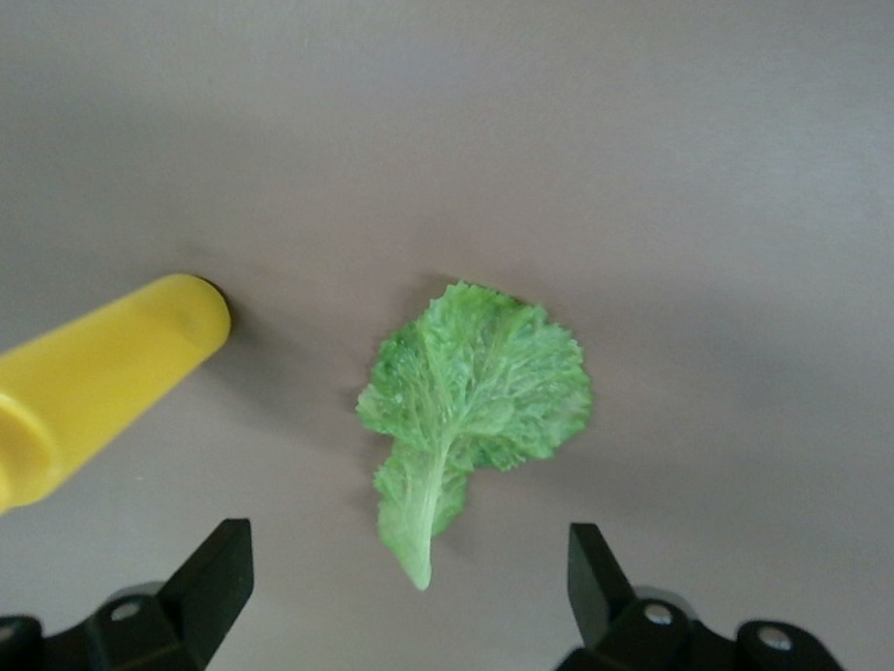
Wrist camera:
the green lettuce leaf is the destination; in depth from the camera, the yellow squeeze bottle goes farther
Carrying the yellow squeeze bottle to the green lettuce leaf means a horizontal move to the right in the frame.
